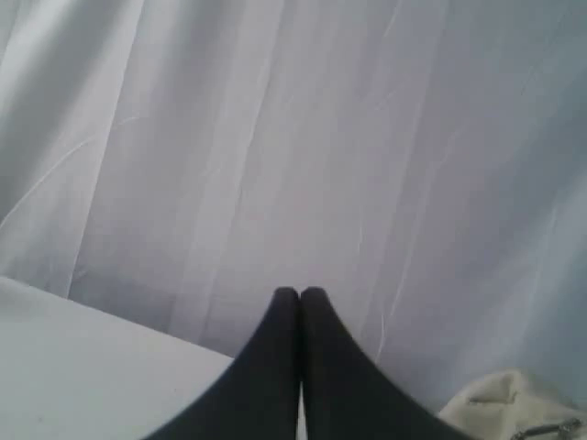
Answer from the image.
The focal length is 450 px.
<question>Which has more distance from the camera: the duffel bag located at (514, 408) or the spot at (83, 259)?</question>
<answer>The spot at (83, 259)</answer>
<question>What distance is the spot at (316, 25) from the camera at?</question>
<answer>75.2 cm</answer>
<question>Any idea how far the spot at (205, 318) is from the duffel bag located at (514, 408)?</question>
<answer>48.6 cm</answer>
